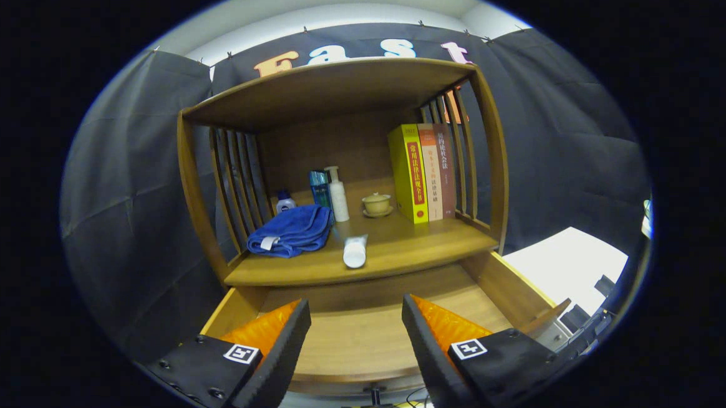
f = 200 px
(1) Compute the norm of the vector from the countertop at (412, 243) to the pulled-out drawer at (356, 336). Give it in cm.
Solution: ~23.1 centimeters.
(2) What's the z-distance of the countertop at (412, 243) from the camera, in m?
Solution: ~0.384 meters.
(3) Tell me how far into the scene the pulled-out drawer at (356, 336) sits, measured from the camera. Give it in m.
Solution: ~0.287 meters.
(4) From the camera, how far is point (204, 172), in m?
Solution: ~0.776 meters.
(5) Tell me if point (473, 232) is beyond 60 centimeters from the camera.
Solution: No.
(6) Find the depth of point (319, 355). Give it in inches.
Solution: ~9.6 inches.
